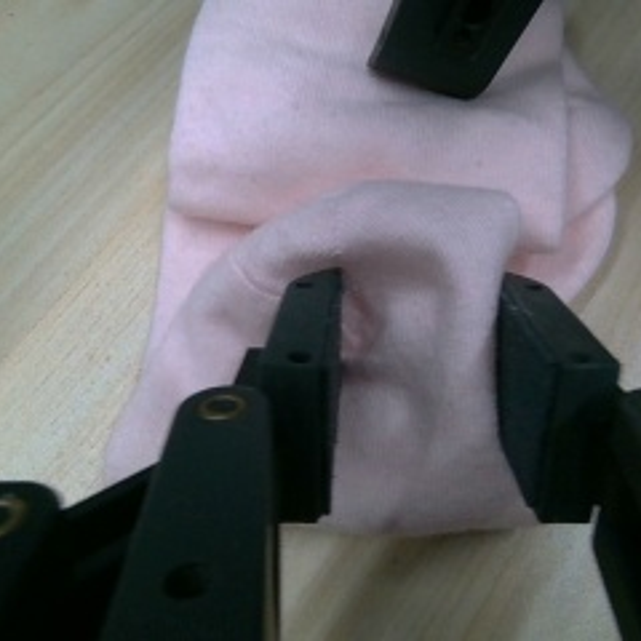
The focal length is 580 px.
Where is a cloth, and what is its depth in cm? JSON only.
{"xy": [484, 212], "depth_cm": 9.0}
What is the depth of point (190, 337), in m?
0.102
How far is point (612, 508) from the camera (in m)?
0.072
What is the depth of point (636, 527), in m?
0.069
